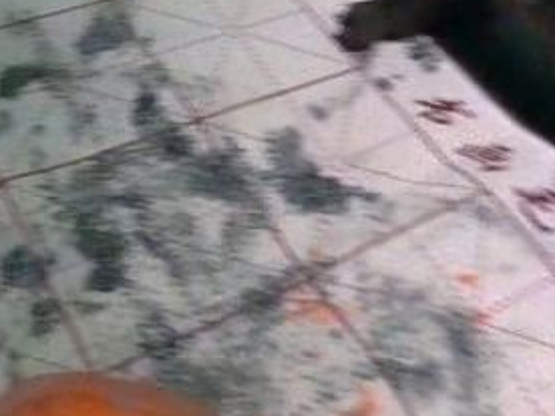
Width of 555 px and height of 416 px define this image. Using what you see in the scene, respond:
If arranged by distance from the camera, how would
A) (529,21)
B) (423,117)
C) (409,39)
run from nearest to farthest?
1. (529,21)
2. (423,117)
3. (409,39)

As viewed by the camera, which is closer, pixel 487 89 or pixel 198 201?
pixel 198 201

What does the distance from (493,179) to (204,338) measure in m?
0.163

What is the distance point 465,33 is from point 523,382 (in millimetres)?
212

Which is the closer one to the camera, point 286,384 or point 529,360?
point 286,384

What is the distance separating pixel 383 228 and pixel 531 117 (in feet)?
0.387

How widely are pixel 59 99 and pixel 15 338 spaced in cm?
12.7

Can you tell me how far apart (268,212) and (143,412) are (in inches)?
4.76

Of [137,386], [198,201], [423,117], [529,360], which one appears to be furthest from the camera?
[423,117]

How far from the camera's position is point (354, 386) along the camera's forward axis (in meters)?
0.308

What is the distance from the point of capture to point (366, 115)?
1.322ft

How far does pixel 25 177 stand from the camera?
1.126 feet

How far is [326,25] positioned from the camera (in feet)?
1.441

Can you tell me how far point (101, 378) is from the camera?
27.3 cm

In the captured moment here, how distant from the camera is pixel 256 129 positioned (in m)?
0.384

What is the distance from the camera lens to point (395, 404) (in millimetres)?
306

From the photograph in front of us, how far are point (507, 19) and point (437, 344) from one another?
22.6cm

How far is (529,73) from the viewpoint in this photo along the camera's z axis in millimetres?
439

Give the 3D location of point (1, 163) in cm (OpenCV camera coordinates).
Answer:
(-12.4, -2.0, 34.5)

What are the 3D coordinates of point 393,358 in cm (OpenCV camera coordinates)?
(4.5, 5.9, 31.7)

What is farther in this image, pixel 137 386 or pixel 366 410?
pixel 366 410

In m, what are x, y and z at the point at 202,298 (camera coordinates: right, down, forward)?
(-0.031, 0.037, 0.323)

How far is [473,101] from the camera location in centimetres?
42.0
